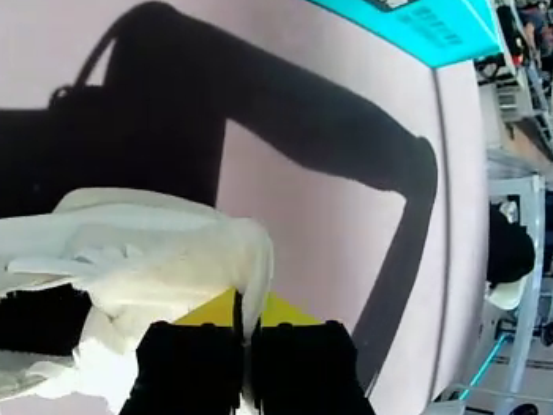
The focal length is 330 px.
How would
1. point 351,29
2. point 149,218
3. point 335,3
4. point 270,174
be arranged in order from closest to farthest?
point 149,218, point 270,174, point 335,3, point 351,29

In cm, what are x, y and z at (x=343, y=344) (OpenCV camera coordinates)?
(1.9, 3.9, 8.6)

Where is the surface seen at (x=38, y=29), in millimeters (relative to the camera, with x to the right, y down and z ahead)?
(-158, -116, 156)

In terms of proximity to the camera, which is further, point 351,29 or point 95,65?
point 351,29

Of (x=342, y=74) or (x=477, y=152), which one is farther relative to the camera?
(x=477, y=152)

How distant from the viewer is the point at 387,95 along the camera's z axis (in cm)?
40.2

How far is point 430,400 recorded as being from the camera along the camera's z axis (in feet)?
1.775

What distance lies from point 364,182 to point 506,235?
1.191 meters

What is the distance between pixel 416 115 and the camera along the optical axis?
1.487 ft

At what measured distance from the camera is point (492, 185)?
5.001ft

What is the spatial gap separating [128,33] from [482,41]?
18.44 inches

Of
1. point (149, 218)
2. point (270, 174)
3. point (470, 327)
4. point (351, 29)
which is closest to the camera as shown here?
point (149, 218)

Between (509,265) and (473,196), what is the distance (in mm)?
773

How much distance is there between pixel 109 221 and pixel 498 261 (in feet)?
4.666

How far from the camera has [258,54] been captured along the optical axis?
27.2 cm

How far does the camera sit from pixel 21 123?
6.19 inches

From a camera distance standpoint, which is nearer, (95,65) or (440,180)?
(95,65)

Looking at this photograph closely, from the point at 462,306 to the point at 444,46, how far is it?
50.1 cm

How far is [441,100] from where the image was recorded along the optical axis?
0.522 metres

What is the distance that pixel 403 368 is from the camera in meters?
0.444

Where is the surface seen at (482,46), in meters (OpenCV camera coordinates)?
(0.323, -0.232, 0.394)

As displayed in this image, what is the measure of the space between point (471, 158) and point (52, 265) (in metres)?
0.725

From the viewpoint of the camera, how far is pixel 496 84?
5.915 ft
